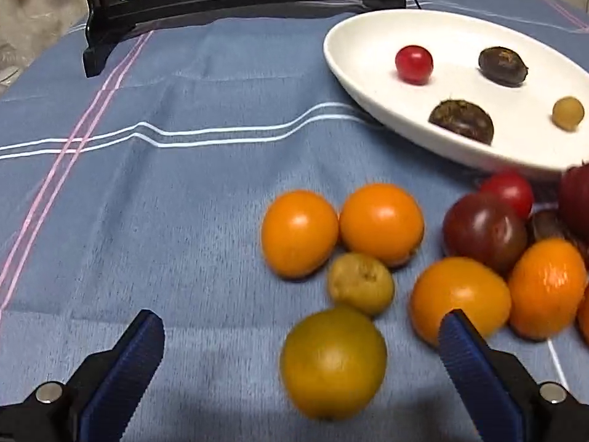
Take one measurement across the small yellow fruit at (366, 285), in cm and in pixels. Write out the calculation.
True size ≈ 2.8 cm
Endpoints: (328, 271), (393, 295)
Apparent size = √((393 − 328)² + (295 − 271)²) = 69 px
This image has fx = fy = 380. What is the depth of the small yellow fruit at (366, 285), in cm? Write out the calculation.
Depth = focal length × true size ÷ apparent size = 380 × 2.8 ÷ 69 = 15.4 cm
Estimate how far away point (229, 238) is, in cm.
18.6
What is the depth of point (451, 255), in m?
0.155
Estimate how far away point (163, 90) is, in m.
0.288
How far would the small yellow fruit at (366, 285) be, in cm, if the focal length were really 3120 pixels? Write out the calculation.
Depth = focal length × true size ÷ apparent size = 3120 × 2.8 ÷ 69 = 126.6 cm
